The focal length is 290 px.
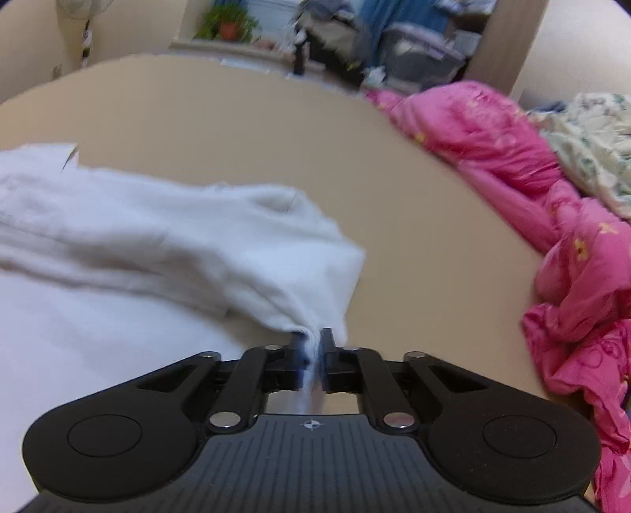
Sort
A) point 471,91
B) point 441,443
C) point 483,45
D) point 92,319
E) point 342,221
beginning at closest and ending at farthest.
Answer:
point 441,443 → point 92,319 → point 342,221 → point 471,91 → point 483,45

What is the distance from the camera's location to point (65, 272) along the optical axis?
0.469ft

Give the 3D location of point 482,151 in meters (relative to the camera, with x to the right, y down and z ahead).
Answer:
(0.497, -0.329, 0.701)

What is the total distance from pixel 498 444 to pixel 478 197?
0.786m

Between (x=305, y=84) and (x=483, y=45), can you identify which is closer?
(x=305, y=84)

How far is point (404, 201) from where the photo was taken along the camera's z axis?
459 millimetres

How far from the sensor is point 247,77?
857 mm

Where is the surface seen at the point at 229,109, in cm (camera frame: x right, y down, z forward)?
(-17.0, -32.2, 53.1)

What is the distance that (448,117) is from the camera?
78.6 cm

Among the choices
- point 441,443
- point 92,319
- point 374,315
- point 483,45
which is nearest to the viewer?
point 441,443

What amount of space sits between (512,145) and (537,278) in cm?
47.6

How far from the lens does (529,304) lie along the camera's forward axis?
0.375 meters

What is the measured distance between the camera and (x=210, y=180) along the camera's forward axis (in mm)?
318

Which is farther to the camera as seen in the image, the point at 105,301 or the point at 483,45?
the point at 483,45

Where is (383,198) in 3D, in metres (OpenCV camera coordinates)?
(0.111, -0.103, 0.438)

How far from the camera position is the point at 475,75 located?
1498mm

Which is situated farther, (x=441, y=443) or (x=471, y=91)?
(x=471, y=91)

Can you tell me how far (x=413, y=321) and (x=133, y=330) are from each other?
9.21 inches

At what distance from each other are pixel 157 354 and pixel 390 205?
379 mm

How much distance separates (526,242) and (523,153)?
28.9 cm

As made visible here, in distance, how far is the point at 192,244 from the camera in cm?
16.1

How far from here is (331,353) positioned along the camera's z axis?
10.4cm

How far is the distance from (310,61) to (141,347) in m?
1.908
